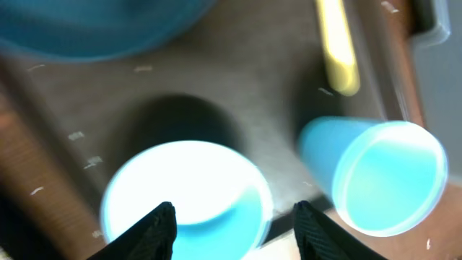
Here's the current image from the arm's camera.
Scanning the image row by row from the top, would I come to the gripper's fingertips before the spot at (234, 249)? Yes
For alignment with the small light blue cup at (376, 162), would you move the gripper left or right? Right
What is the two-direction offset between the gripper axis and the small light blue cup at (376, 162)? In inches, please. Right by 4.6in, down by 1.3in
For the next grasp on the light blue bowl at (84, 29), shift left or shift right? Left
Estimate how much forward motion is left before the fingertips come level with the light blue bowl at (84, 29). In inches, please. 4.4in
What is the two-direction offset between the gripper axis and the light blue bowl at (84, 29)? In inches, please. Left by 4.2in, up by 2.5in
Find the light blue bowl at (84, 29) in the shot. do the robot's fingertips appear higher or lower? Lower
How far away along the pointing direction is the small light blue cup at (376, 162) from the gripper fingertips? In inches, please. 3.4in
